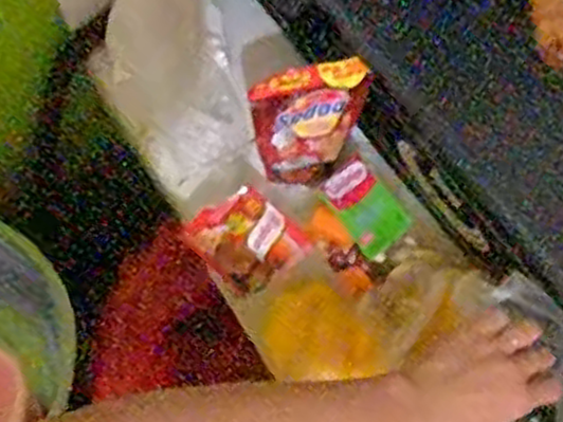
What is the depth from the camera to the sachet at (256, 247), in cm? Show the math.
Edges: (204, 207), (267, 286)
True span across the view ≈ 8.9 cm
Apparent span = √((267 − 204)² + (286 − 207)²) = 101 px
Focal length ≈ 790 px
Depth = focal length × true span ÷ apparent span = 790 × 8.9 ÷ 101 = 69.6 cm
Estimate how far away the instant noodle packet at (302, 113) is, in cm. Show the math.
Edges: (310, 64), (309, 185)
True span across the view ≈ 11.1 cm
Apparent span = √((310 − 309)² + (185 − 64)²) = 121 px
Depth = focal length × true span ÷ apparent span = 790 × 11.1 ÷ 121 = 72.5 cm
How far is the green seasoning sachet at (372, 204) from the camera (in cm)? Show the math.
Edges: (336, 167), (395, 245)
True span across the view ≈ 9.0 cm
Apparent span = √((395 − 336)² + (245 − 167)²) = 98 px
Depth = focal length × true span ÷ apparent span = 790 × 9.0 ÷ 98 = 72.6 cm
